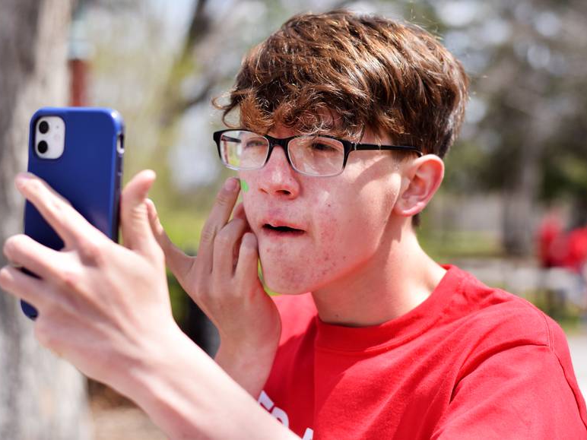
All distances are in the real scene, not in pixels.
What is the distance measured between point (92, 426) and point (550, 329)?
5560 millimetres

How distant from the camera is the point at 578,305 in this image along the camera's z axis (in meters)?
11.5

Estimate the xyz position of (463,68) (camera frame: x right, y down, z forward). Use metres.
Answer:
(0.51, -0.46, 1.97)

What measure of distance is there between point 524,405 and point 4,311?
3.65 metres

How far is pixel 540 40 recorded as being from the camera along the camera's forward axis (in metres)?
19.8

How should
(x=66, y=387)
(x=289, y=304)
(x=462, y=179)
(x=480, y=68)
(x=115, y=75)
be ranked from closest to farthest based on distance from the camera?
(x=289, y=304) → (x=66, y=387) → (x=115, y=75) → (x=480, y=68) → (x=462, y=179)

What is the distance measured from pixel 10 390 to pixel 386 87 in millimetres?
3535

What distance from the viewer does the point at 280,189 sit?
1555mm

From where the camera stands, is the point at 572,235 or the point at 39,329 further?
the point at 572,235

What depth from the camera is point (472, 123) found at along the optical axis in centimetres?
2352

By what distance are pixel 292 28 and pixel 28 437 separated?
3581 mm

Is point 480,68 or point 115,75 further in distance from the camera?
point 480,68

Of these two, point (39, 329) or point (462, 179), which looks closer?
point (39, 329)

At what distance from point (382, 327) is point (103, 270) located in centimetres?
81

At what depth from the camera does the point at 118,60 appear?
290 inches

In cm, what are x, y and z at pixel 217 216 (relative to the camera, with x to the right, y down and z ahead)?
(-20, -1, 170)

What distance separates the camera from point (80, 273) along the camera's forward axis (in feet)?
3.43

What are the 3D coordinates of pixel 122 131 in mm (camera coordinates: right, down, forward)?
(-343, -178, 1309)

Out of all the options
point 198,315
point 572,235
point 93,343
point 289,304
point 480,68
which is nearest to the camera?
point 93,343

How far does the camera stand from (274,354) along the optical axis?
5.76 feet

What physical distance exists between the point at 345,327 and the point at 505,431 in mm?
547

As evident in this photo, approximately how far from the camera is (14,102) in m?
3.92

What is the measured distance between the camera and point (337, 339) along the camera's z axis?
1.69m
